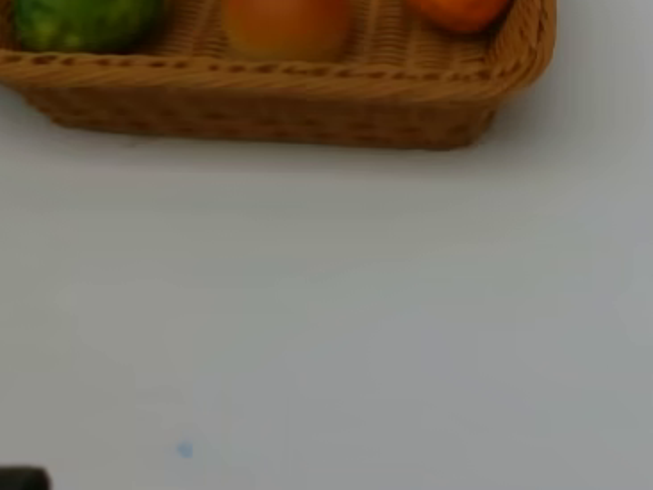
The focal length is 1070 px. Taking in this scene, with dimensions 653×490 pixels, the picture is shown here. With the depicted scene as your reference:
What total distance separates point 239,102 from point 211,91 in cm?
2.2

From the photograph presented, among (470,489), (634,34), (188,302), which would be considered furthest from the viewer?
(634,34)

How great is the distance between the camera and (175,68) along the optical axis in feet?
1.680

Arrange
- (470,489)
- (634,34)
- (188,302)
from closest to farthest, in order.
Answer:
(470,489) < (188,302) < (634,34)

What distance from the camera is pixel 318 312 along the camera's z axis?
488 mm

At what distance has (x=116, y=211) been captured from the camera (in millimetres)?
545

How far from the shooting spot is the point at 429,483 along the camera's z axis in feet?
1.385

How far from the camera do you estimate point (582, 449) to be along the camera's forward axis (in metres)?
0.426

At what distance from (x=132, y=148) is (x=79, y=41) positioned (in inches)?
2.38

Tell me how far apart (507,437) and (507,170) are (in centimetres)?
16.2

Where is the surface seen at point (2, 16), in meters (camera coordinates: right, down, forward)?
(-0.167, -0.119, 0.580)

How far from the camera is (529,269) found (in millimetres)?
495

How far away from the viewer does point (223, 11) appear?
0.581 metres

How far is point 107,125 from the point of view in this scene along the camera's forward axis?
573 mm

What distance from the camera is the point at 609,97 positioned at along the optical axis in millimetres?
578

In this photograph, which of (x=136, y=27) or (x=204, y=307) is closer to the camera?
(x=204, y=307)

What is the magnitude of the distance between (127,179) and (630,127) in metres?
0.264

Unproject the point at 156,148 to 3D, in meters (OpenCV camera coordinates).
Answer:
(-0.089, -0.051, 0.576)

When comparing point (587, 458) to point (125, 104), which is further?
point (125, 104)

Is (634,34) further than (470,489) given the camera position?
Yes

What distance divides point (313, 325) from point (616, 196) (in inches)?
6.55

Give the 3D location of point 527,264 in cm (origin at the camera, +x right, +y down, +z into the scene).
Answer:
(9.4, 0.9, 49.8)

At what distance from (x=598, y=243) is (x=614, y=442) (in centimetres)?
11.2
